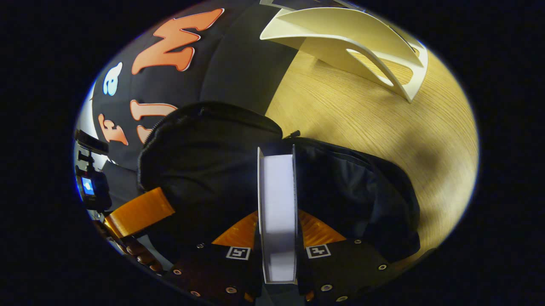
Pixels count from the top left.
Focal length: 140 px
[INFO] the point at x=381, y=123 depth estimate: 14 cm
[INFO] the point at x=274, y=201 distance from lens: 12 cm
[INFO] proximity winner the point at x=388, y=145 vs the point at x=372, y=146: The point at x=388, y=145
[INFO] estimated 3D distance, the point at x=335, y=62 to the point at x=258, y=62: 33 cm
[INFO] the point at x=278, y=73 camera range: 46 cm
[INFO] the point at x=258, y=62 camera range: 39 cm
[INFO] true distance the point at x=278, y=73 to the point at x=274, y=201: 55 cm
